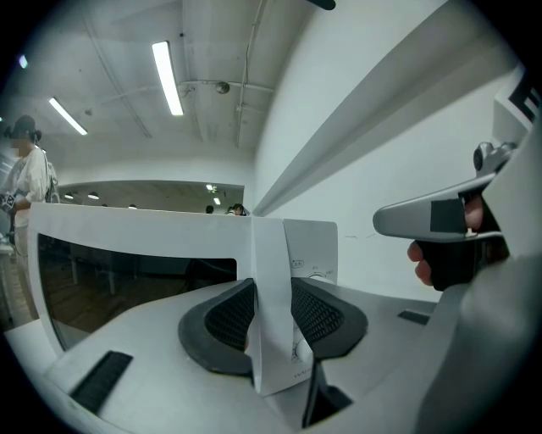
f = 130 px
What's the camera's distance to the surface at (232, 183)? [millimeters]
2718 mm from the camera.
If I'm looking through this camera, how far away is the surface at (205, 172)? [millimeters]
The surface at (205, 172) sits about 2564 mm away.
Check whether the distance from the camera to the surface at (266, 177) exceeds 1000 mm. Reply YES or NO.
YES.
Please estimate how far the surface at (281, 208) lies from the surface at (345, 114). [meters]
I get 1.093 m.
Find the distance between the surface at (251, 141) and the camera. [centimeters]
The surface at (251, 141) sits about 264.6 cm away.
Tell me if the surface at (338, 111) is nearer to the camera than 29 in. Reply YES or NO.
YES.
